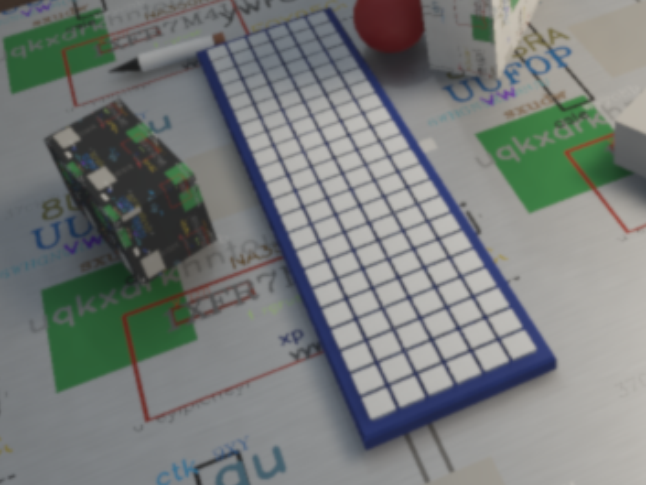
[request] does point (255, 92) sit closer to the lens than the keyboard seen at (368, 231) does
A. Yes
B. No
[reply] B. No
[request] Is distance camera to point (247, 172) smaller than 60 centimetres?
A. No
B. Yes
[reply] A. No
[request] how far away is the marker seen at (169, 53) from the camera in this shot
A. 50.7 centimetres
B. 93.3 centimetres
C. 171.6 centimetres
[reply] B. 93.3 centimetres
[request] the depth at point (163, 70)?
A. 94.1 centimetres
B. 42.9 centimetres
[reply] A. 94.1 centimetres
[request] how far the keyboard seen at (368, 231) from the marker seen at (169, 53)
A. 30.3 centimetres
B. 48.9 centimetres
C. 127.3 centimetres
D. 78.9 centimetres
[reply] A. 30.3 centimetres
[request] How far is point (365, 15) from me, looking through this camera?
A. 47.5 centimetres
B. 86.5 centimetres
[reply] B. 86.5 centimetres
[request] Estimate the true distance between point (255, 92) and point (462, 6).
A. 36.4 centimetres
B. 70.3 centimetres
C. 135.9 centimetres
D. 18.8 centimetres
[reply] D. 18.8 centimetres
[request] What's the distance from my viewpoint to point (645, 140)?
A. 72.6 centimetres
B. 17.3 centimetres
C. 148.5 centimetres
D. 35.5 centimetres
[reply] A. 72.6 centimetres
